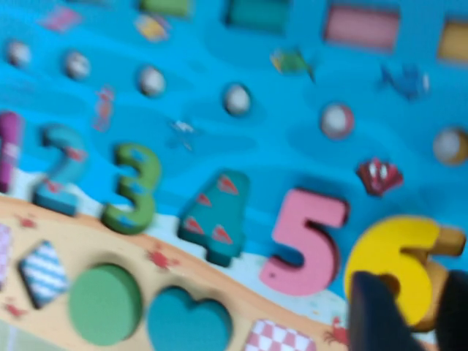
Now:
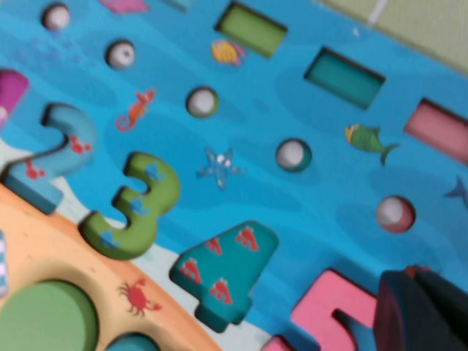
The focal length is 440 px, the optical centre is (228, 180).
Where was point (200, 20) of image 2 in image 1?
[123, 8]
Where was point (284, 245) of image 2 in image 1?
[255, 180]
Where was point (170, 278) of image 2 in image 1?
[178, 237]
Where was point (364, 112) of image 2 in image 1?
[285, 36]
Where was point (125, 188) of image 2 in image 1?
[121, 176]
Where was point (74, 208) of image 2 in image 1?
[90, 205]
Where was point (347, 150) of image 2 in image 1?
[281, 77]
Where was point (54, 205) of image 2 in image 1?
[76, 207]
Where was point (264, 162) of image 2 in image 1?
[216, 115]
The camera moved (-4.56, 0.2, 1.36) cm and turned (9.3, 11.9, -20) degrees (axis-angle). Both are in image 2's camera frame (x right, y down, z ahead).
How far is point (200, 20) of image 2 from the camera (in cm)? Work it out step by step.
Same point in image 1: (123, 8)
Lens distortion: small
Without the rotation = (123, 8) rotated by (-9.3, -11.9, 20) degrees = (86, 37)
Shift in x = 86 - 200 = -114 px
Pixels from centre = 86 - 228 = -142 px
Depth = (focal length * move right - pixels from centre * move ahead) / shift = (440 * (-4.56) - (-142) * 1.36) / (-114) = (-2006.4 - (-193.12)) / (-114) = -1813.28 / (-114) = 15.9 cm
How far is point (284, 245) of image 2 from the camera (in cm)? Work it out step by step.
Same point in image 1: (255, 180)
Lens distortion: small
Without the rotation = (255, 180) rotated by (-9.3, -11.9, 20) degrees = (150, 245)
Shift in x = 150 - 284 = -134 px
Pixels from centre = 150 - 228 = -78 px
Depth = (focal length * move right - pixels from centre * move ahead) / shift = (440 * (-4.56) - (-78) * 1.36) / (-134) = (-2006.4 - (-106.08)) / (-134) = -1900.32 / (-134) = 14.2 cm
